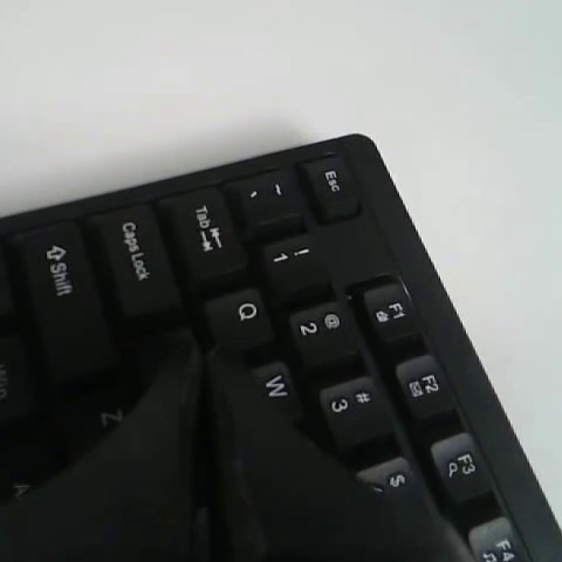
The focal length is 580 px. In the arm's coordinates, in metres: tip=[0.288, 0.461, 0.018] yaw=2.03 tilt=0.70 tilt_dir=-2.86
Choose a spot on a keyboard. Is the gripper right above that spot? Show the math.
Keyboard: pixel (7, 324)
Spot straight below the gripper: (183, 425)
Gap right in the picture ≈ -0.043 m
Gap up in the picture ≈ 0.020 m
Picture right, in the arm's axes = (cos(yaw), sin(yaw)) = (cos(2.03), sin(2.03)) = (-0.443, 0.896)
Picture up, in the arm's axes = (-sin(yaw), cos(yaw)) = (-0.896, -0.443)
Move = gap right × picture right + gap up × picture up = -0.043 × (-0.443, 0.896) + 0.020 × (-0.896, -0.443) = (0.001, -0.047) m
Target = tip + move = (0.288, 0.461) + (0.001, -0.047) = (0.289, 0.414) m
Distance to move = √(0.001² + (-0.047)²) = 0.047 m
Lined up (within 0.02 m)? 0.047 ≥ 0.02, so no
